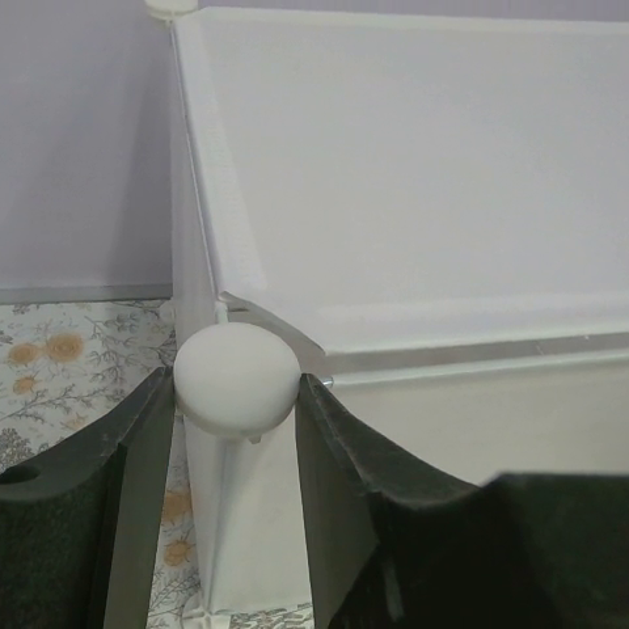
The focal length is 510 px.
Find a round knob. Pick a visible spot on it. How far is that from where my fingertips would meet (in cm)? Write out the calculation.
Where the fingertips would meet: pixel (230, 385), depth ~ 14.9 cm
Round knob: pixel (235, 370), depth ~ 13.3 cm
Ahead = object depth - fingertip depth = 13.3 - 14.9 = -1.6 cm
Right of the fingertips ~ 0.2 cm
Down from the fingertips ~ -0.6 cm
Distance = sqrt(ahead**2 + right**2 + down**2) = sqrt((-1.6)**2 + 0.2**2 + (-0.6)**2) = 1.7 cm
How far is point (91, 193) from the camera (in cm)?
50.9
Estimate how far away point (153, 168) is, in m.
0.496
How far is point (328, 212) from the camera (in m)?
0.201
